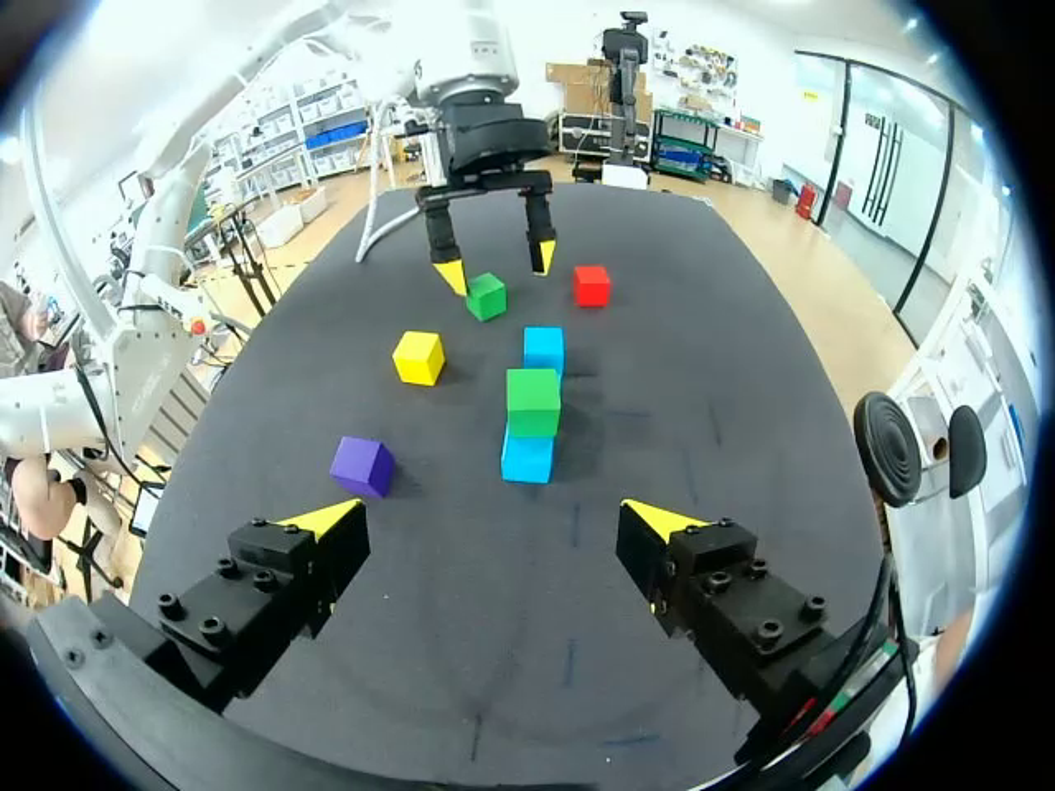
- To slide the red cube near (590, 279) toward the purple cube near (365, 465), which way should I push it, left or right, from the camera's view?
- Left
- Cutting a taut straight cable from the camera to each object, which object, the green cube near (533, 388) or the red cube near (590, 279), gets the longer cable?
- The red cube
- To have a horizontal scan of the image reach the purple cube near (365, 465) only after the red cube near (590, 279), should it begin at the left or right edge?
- Right
